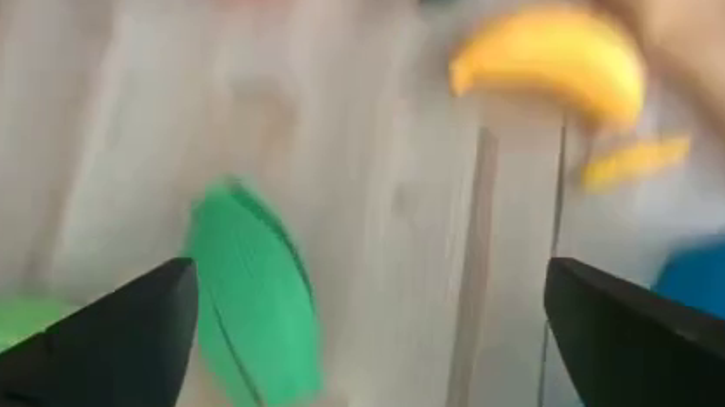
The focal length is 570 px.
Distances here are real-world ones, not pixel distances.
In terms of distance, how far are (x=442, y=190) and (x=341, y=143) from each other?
52 millimetres

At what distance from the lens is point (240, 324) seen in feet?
0.643

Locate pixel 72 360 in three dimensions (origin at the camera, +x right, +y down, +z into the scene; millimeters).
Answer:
(-34, 18, 64)

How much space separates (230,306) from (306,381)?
0.039 m

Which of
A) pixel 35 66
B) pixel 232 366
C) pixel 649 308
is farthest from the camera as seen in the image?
pixel 35 66

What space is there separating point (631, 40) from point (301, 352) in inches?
9.04

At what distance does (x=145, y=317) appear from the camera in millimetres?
80

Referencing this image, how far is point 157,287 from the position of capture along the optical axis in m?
0.088

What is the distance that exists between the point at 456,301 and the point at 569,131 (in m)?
0.101

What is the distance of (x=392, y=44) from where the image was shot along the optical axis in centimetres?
26.7

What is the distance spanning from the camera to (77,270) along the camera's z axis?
229 millimetres

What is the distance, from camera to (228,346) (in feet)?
0.644

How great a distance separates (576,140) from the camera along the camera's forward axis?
282 millimetres

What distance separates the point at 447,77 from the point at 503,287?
0.335 ft

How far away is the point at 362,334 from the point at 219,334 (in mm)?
75

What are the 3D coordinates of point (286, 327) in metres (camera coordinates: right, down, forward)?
(-0.027, 0.044, 0.200)

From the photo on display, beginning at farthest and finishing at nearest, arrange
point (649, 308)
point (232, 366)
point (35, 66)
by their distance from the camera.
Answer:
point (35, 66) → point (232, 366) → point (649, 308)

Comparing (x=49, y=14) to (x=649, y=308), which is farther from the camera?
(x=49, y=14)

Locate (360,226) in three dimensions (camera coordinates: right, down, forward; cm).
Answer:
(-0.1, 1.0, 25.6)

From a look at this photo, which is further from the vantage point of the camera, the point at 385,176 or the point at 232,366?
the point at 385,176

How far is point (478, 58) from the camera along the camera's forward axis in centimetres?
26.1

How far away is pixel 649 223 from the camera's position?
286 mm

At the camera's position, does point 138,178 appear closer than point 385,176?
Yes
